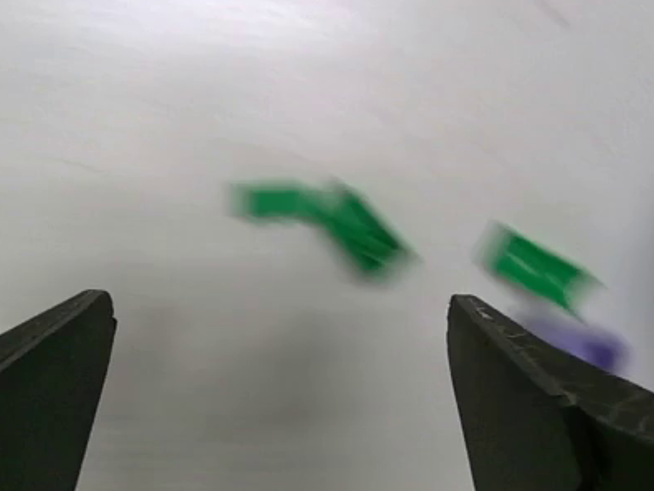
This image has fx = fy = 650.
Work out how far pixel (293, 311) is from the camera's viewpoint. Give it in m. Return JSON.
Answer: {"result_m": 0.228}
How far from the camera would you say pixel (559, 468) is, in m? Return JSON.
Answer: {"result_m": 0.087}
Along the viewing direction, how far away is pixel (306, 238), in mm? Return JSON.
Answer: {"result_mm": 225}
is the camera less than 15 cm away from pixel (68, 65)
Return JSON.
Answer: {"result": false}
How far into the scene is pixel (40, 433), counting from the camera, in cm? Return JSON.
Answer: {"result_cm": 11.0}
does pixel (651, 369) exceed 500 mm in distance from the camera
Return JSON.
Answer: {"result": false}
